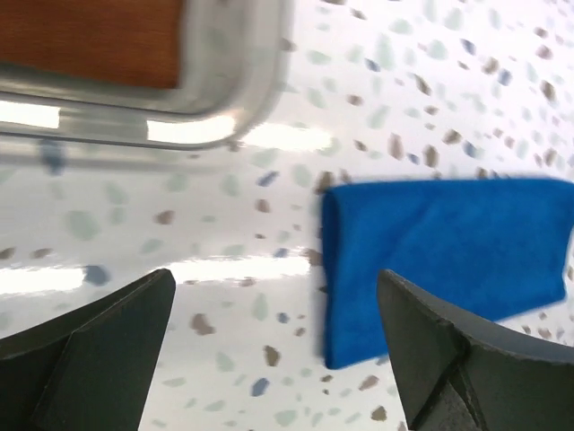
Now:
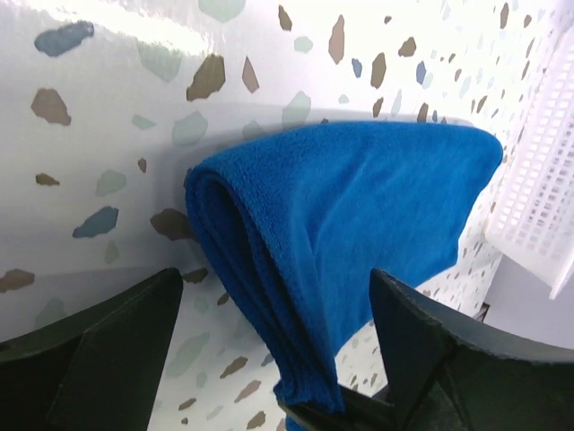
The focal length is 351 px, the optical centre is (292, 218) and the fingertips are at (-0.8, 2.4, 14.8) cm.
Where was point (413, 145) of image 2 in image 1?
[480, 193]
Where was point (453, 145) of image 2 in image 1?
[523, 192]
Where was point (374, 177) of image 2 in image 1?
[446, 216]
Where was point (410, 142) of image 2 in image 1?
[475, 191]
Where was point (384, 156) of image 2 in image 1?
[451, 201]
